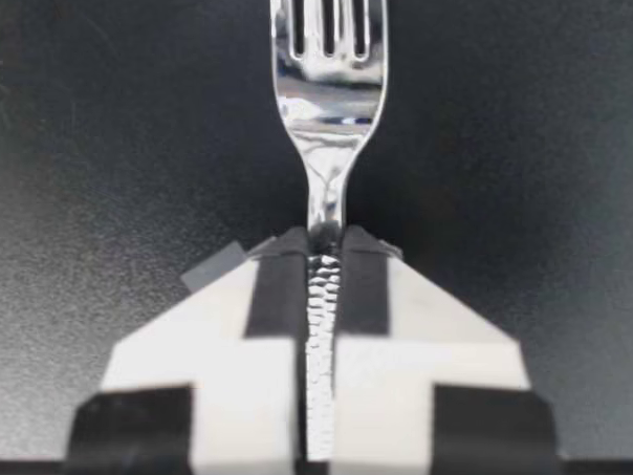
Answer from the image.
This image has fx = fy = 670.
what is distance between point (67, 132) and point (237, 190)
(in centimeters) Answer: approx. 4.4cm
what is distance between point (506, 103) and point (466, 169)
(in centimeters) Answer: approx. 1.7cm
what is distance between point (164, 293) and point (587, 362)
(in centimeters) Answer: approx. 10.8cm
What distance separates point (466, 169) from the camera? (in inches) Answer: approx. 6.1in
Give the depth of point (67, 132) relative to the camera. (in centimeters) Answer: approx. 16.3cm
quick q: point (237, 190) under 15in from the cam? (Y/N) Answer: Y
